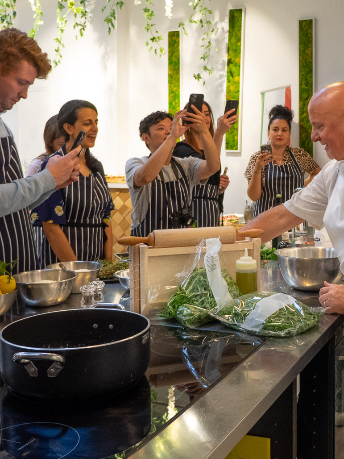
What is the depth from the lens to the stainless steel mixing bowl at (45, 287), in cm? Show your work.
Edges: (14, 279), (76, 274)
Actual size across the line of sight ≈ 20.0 cm
Size in pixels = √((76 − 14)² + (279 − 274)²) = 62 px
Focal length ≈ 580 px
Depth = focal length × actual size / size in pixels = 580 × 20.0 / 62 = 187.1 cm
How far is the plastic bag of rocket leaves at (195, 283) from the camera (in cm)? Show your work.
Edges: (218, 238), (174, 317)
Actual size across the line of sight ≈ 27.6 cm
Size in pixels = √((218 − 174)² + (317 − 238)²) = 90 px
Depth = focal length × actual size / size in pixels = 580 × 27.6 / 90 = 177.9 cm
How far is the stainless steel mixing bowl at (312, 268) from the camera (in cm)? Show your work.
Edges: (279, 268), (339, 268)
Actual size across the line of sight ≈ 22.3 cm
Size in pixels = 339 − 279 = 60 px
Depth = focal length × actual size / size in pixels = 580 × 22.3 / 60 = 215.6 cm
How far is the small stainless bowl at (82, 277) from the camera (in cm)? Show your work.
Edges: (45, 267), (102, 267)
Actual size across the line of sight ≈ 20.7 cm
Size in pixels = 102 − 45 = 57 px
Depth = focal length × actual size / size in pixels = 580 × 20.7 / 57 = 210.6 cm
